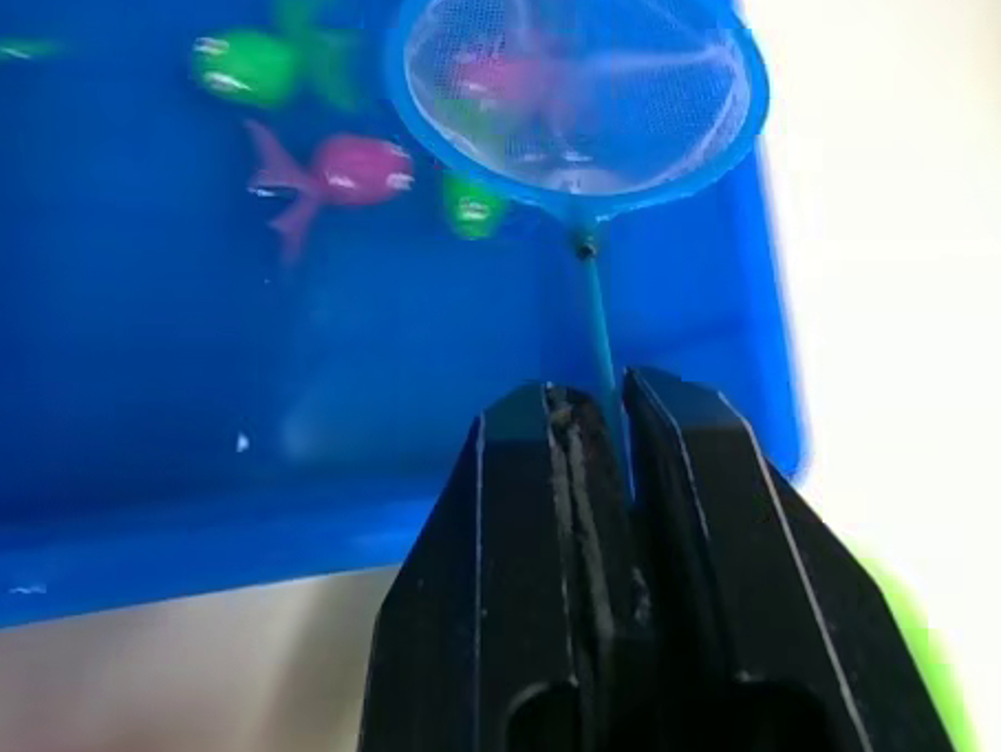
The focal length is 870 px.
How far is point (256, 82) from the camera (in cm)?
20.4
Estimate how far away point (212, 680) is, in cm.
18.5
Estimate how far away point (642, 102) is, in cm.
17.2
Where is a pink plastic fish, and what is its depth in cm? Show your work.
Pixel: (356, 170)
Endpoints: (269, 193), (386, 141)
Size in pixels = sqrt((386 - 269)**2 + (193 - 141)**2) = 128 px
Physical size ~ 3.1 cm
Depth = focal length * physical size / size in pixels = 870 * 3.1 / 128 = 21.1 cm
